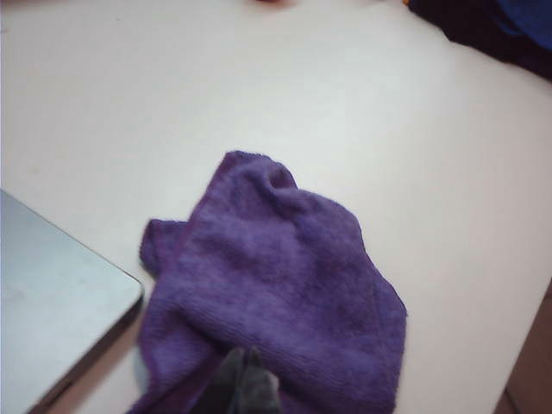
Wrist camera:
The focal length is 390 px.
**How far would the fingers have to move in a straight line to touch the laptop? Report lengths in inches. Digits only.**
6.5

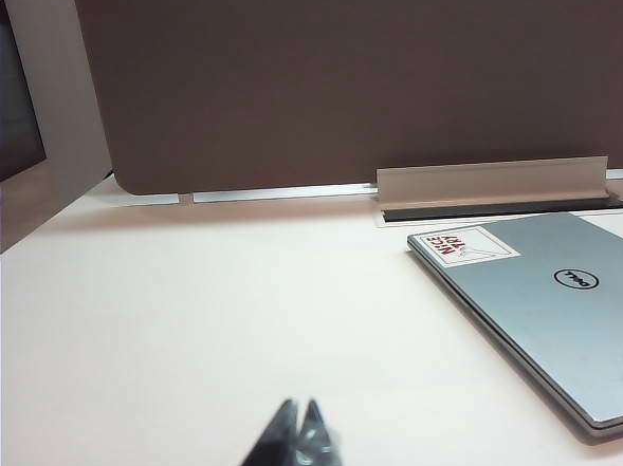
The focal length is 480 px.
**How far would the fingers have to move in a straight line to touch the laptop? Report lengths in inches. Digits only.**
16.0

